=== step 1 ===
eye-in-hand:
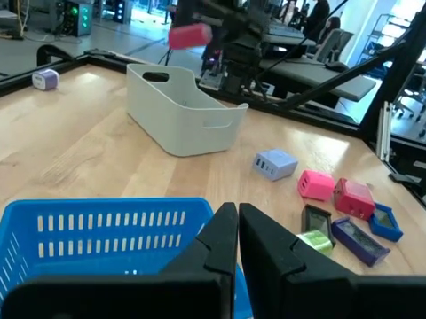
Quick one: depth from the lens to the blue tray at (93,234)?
237 mm
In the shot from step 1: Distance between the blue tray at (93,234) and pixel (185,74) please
423 mm
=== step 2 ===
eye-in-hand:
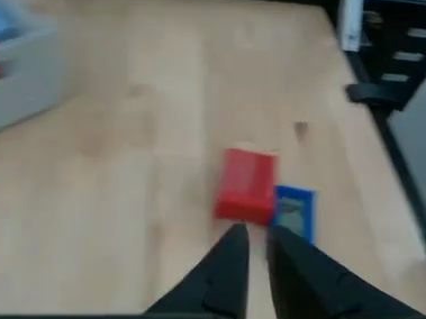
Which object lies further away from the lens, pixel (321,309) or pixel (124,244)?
pixel (124,244)
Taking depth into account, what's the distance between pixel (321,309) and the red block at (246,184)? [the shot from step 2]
227 mm
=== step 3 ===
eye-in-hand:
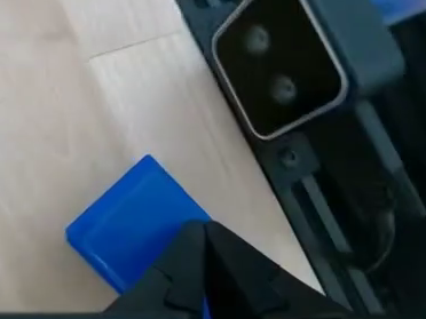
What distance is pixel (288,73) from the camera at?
119 mm
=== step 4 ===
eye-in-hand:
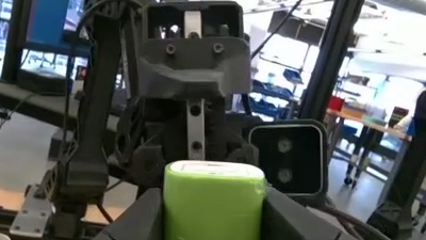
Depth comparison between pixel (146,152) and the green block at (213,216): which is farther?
pixel (146,152)
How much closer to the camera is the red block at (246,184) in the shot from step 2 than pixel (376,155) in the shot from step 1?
384 mm
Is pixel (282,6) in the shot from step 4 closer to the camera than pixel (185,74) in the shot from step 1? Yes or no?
no
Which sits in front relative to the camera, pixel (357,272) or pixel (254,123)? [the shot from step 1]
pixel (357,272)
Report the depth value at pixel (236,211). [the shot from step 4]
90 mm
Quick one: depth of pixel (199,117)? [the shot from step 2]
372 mm
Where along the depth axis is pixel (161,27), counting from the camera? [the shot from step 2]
467 mm
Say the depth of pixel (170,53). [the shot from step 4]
180 mm
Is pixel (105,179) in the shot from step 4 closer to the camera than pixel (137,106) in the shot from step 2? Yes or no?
no
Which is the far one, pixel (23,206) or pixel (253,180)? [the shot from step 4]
pixel (23,206)
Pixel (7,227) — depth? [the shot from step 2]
273 mm
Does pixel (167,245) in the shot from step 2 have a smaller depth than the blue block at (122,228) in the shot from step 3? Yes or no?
no
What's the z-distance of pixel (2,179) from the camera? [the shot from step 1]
300 mm
